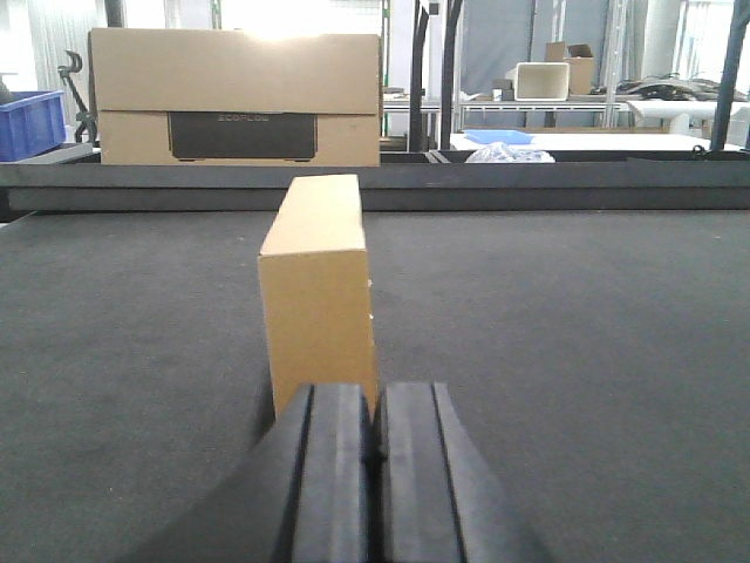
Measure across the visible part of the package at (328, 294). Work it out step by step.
Physical span: about 5.3 cm
Opposite edges: (263, 299), (369, 291)
Span in the image = sqrt((369 - 263)^2 + (299 - 291)^2) = 106 px
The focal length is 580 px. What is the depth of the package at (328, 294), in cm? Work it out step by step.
Depth = focal length * physical span / span in the image = 580 * 5.3 / 106 = 29.0 cm
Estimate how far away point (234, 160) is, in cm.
98.8
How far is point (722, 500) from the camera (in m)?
0.340
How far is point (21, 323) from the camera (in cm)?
55.7
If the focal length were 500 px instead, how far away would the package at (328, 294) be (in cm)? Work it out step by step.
Depth = focal length * physical span / span in the image = 500 * 5.3 / 106 = 25.0 cm
